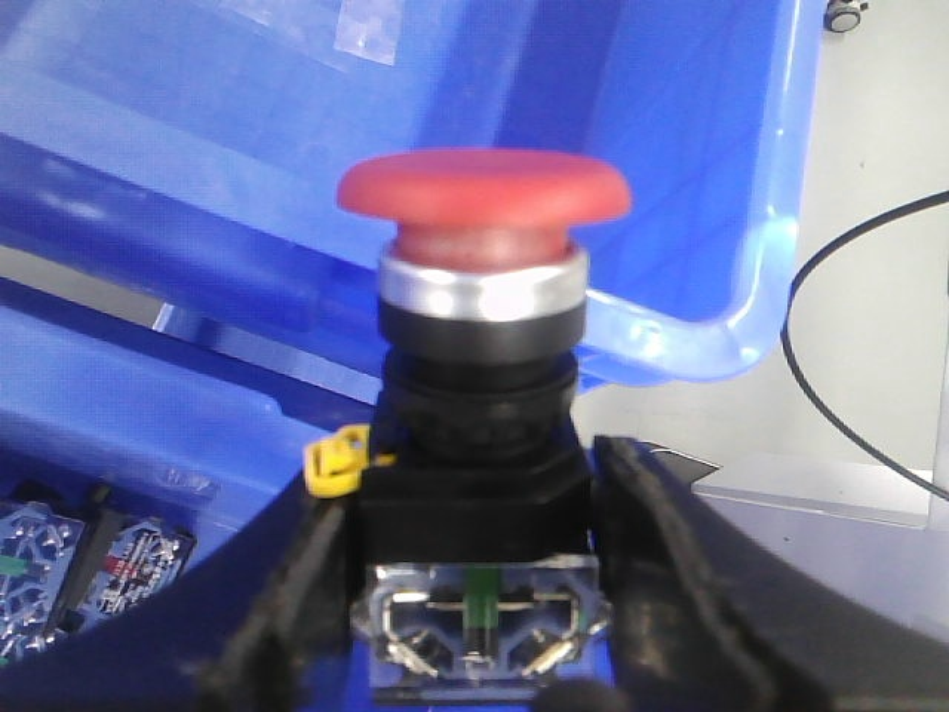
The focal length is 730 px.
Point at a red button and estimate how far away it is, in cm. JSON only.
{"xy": [472, 208], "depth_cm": 8.6}
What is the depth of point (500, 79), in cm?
37.9
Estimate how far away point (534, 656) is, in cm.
10.0
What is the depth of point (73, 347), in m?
0.14
